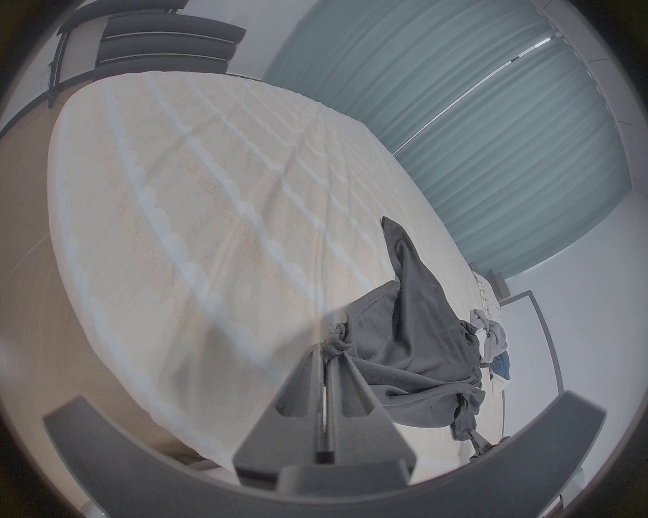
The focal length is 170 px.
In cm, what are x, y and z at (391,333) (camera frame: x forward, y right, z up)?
(20.5, 8.8, -9.6)

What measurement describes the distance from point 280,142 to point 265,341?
0.280m

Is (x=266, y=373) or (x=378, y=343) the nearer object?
(x=266, y=373)

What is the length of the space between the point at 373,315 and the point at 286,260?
12.3 cm

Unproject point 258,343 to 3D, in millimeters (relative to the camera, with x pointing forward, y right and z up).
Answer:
(115, -47, -62)

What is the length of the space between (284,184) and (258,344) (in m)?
0.181

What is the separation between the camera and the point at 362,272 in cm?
22.7

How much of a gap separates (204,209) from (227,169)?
0.063m

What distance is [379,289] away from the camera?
0.754ft

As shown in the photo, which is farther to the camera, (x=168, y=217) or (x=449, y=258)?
(x=449, y=258)

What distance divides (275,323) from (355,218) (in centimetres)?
20.6

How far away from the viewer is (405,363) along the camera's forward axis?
0.600 ft

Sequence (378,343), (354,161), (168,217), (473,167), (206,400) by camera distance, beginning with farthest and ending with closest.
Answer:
(473,167), (354,161), (378,343), (168,217), (206,400)

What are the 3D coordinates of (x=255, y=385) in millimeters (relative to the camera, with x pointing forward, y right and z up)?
(100, -46, -88)

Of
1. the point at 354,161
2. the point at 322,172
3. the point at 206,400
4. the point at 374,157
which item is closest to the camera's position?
the point at 206,400

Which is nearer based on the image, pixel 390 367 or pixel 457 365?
pixel 390 367

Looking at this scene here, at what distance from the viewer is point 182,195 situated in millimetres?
120

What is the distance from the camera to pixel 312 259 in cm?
18.4

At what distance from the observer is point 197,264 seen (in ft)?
0.363

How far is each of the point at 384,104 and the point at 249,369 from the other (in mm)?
1729

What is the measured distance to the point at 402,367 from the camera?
179 mm

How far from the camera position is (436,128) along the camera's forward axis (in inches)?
39.85

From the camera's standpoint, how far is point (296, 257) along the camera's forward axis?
17.2 centimetres
